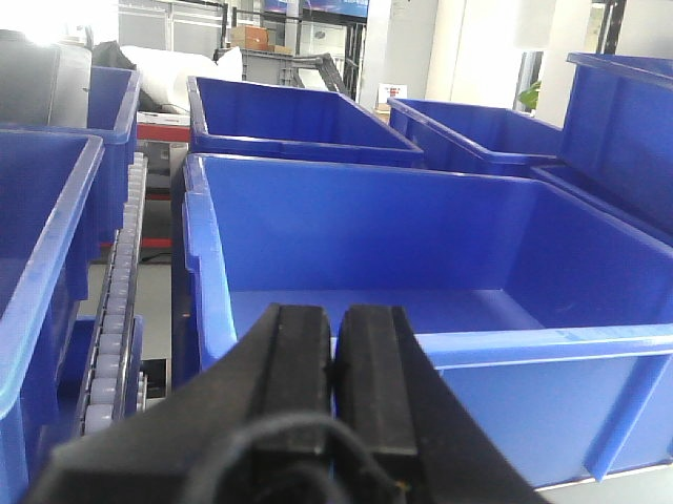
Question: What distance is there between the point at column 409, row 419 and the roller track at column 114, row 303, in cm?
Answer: About 58.6 cm

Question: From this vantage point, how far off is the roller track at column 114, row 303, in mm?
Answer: About 603 mm

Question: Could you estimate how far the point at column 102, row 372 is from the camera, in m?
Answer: About 0.516 m

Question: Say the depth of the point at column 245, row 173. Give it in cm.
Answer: About 58.5 cm

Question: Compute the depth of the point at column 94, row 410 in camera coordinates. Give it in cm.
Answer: About 47.0 cm

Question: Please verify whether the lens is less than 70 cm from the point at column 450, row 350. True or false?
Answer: True

